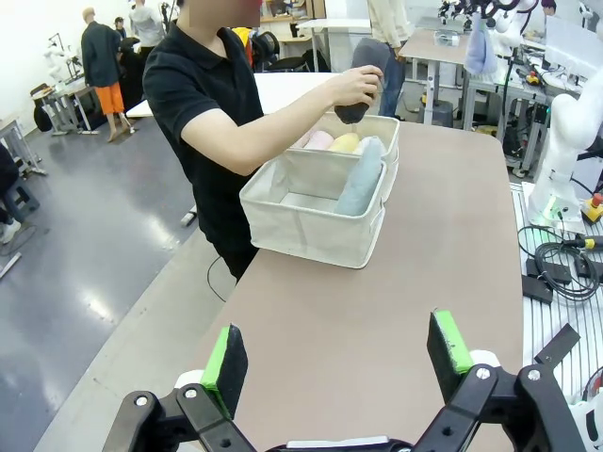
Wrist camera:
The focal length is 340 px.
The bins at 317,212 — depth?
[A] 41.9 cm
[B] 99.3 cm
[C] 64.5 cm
[C] 64.5 cm
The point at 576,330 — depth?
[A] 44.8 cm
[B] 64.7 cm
[B] 64.7 cm
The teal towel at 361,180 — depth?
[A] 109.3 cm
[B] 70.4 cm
[B] 70.4 cm
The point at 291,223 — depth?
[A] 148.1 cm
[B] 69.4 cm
[B] 69.4 cm
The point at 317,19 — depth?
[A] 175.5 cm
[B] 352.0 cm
[B] 352.0 cm
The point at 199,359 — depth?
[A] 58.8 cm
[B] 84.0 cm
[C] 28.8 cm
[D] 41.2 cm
[A] 58.8 cm
